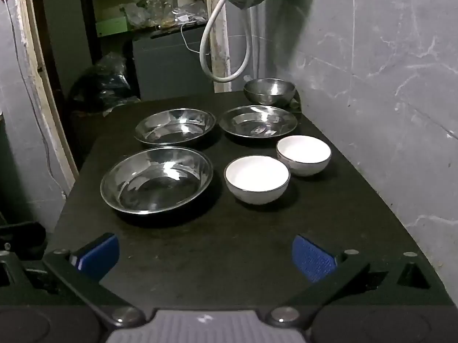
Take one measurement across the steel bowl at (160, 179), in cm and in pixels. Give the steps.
True size ≈ 16.6 cm
Edges: (100, 191), (212, 169)
Size in the image = sqrt((212 - 100)^2 + (191 - 169)^2) = 114 px
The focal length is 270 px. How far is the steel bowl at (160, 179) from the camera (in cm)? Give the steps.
Distance from the camera = focal length * true size / size in the image = 270 * 16.6 / 114 = 39.3 cm
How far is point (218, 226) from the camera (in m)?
0.337
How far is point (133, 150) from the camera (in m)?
0.518
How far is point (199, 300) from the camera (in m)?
0.250
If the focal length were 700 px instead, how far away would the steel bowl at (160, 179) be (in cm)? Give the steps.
Distance from the camera = focal length * true size / size in the image = 700 * 16.6 / 114 = 101.9 cm
